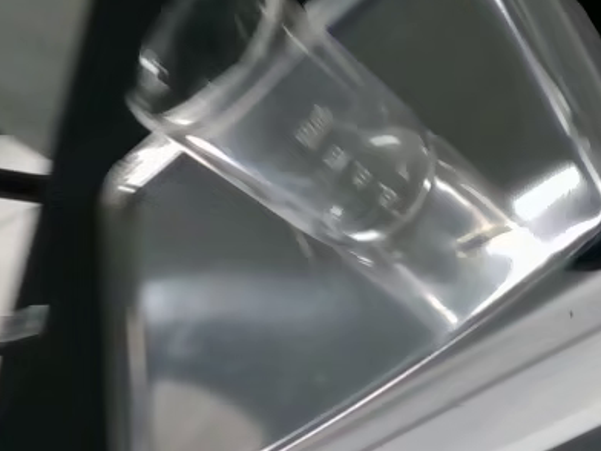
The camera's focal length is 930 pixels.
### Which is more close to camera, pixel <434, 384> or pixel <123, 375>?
pixel <434, 384>

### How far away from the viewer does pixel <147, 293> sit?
around 36.4 cm

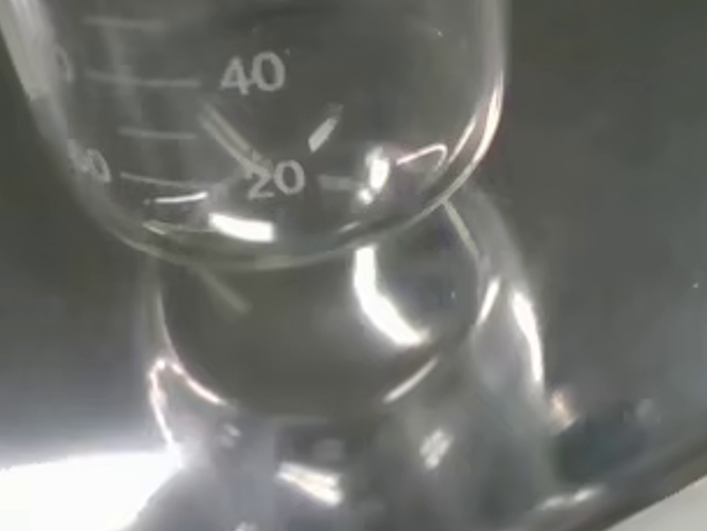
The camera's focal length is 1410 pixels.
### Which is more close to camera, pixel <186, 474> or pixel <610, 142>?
pixel <186, 474>

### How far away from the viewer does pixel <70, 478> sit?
around 14.9 cm

